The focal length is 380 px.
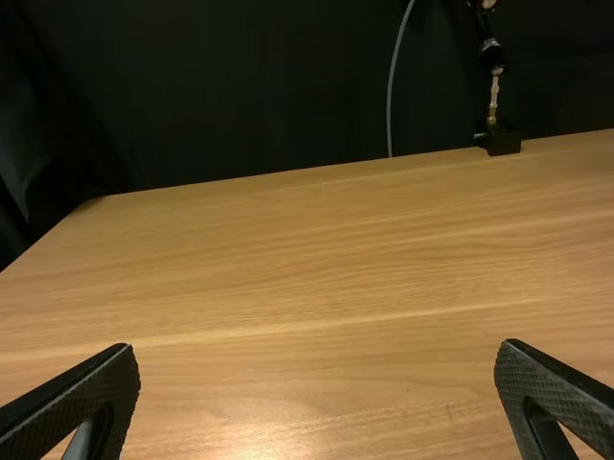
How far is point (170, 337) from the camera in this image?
0.321 meters

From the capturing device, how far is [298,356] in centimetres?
28.5

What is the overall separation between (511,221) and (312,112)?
0.382 meters

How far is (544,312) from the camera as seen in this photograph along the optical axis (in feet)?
0.944

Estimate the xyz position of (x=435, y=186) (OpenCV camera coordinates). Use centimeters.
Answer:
(16.6, -5.5, 49.8)

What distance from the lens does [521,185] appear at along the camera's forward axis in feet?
1.533

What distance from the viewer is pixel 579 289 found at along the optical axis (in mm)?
303

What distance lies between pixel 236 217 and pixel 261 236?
0.229 ft

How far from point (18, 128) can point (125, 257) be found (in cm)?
27.8

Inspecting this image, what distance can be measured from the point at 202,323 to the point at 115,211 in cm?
33.8

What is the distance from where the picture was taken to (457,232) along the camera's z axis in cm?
39.9

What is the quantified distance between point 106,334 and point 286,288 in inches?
6.55

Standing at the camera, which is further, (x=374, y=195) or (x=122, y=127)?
(x=122, y=127)

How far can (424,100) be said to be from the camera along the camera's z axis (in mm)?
641

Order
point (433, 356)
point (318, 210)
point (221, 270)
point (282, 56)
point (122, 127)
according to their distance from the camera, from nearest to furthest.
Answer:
point (433, 356) < point (221, 270) < point (318, 210) < point (282, 56) < point (122, 127)

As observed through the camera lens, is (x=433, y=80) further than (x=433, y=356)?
Yes

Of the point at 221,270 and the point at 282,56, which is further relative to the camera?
the point at 282,56

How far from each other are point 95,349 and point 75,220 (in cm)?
31.9

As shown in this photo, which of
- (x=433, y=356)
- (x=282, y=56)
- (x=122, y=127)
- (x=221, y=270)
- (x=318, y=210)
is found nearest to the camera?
(x=433, y=356)

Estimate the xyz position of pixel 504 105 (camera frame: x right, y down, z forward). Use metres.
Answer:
(0.334, -0.211, 0.640)

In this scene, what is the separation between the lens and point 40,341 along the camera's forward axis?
1.116 feet

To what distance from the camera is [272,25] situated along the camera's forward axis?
58.6 cm

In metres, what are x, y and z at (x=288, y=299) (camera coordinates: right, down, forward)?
(-0.020, 0.065, 0.344)
